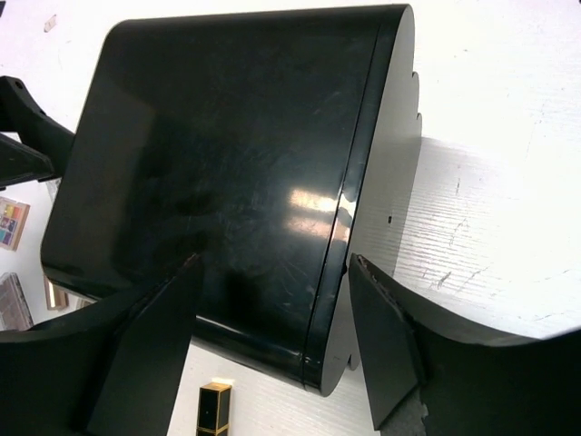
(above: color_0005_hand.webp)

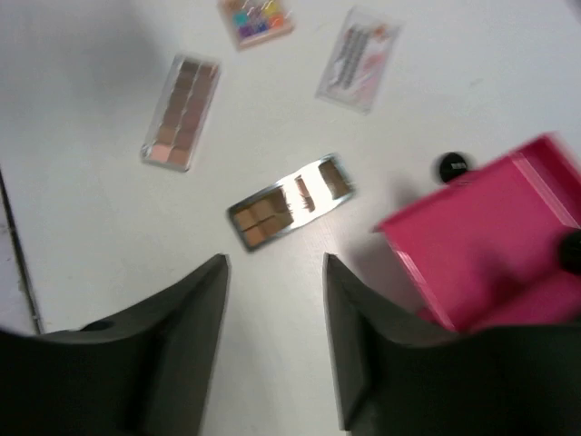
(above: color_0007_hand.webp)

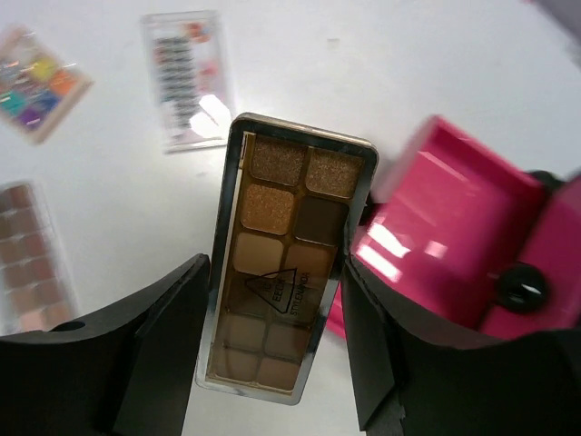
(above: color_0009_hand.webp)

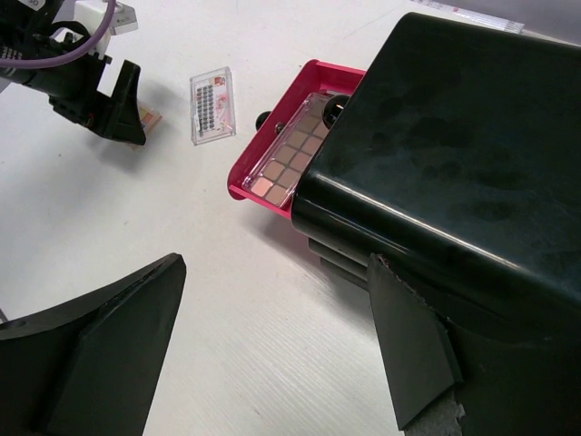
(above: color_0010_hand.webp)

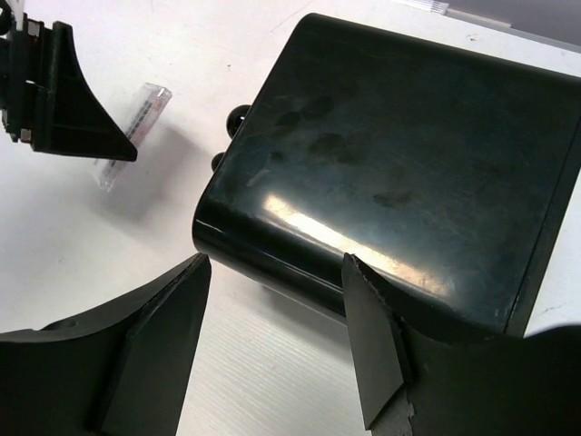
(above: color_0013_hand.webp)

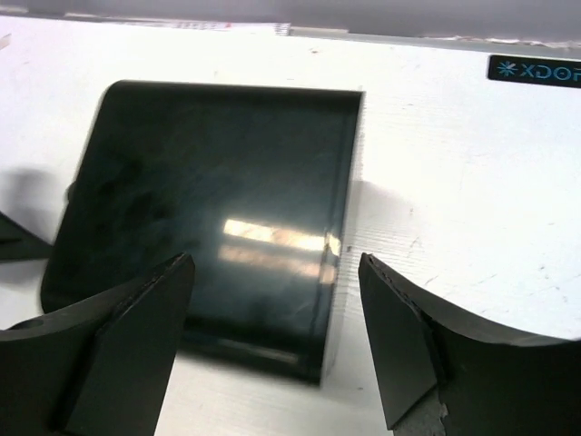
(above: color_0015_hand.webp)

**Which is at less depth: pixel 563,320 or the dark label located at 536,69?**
pixel 563,320

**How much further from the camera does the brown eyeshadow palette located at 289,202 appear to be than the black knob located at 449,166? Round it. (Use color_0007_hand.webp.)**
8 centimeters

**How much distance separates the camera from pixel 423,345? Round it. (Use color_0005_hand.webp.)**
7 centimeters

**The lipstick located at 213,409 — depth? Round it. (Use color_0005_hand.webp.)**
33 centimeters

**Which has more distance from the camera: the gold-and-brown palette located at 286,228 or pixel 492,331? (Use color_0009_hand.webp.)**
pixel 492,331

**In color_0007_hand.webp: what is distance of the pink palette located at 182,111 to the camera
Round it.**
39 centimeters

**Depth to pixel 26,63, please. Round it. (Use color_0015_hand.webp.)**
54 centimeters

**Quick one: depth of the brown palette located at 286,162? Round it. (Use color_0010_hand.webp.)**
36 centimeters

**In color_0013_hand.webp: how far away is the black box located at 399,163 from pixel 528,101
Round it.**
8 centimeters

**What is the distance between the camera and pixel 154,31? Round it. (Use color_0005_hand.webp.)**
21 centimeters

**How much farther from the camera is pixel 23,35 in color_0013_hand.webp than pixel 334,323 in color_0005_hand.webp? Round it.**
11 centimeters

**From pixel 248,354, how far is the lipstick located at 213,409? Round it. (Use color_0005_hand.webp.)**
21 centimeters

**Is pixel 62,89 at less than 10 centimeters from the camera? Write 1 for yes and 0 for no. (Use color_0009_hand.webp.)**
0

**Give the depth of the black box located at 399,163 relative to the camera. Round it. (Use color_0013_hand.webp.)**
20 centimeters

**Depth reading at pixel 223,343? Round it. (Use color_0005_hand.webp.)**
16 centimeters

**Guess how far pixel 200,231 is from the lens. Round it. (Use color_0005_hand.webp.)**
17 centimeters

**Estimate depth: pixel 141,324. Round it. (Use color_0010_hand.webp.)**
11 centimeters

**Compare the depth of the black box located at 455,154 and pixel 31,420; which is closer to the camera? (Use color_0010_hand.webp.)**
pixel 31,420

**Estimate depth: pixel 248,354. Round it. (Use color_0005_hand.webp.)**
16 centimeters

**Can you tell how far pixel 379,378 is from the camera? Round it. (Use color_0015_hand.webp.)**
12 centimeters

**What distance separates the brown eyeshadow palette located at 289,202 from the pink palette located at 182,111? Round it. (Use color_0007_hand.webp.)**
16 centimeters

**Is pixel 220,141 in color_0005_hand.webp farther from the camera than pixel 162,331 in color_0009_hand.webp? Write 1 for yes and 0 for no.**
1

